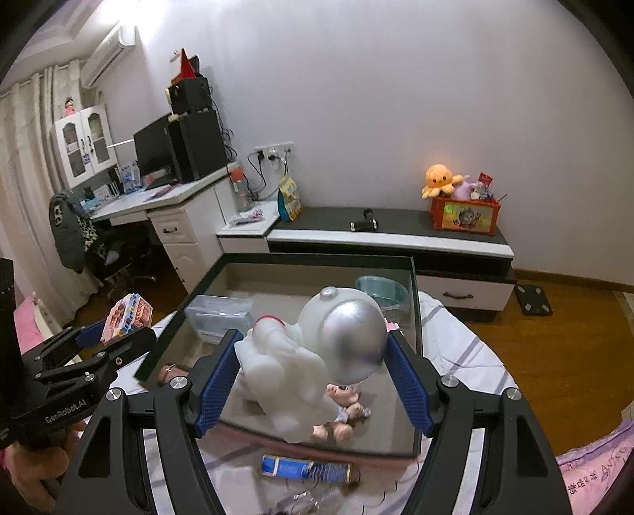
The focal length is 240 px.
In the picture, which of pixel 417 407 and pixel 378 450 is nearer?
pixel 417 407

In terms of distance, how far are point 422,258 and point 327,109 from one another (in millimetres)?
859

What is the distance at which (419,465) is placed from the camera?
0.482ft

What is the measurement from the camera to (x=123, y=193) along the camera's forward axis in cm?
173.4

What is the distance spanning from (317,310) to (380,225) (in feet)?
3.591

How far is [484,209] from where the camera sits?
88.4cm

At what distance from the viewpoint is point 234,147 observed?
1298mm

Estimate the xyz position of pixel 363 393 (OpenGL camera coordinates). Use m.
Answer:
(0.050, -0.120, -0.218)

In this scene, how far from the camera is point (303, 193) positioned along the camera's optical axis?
4.499 ft

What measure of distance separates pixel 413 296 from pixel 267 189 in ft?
4.321

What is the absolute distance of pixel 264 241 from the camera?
1.171m

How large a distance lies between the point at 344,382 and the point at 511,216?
58.98 inches

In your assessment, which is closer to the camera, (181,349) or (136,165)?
(181,349)

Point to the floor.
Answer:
[555, 376]

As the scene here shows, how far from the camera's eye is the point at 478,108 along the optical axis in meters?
0.768

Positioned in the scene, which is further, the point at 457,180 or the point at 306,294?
the point at 457,180

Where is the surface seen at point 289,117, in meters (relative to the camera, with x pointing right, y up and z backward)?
(-0.121, 0.818, -1.108)

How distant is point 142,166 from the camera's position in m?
1.373
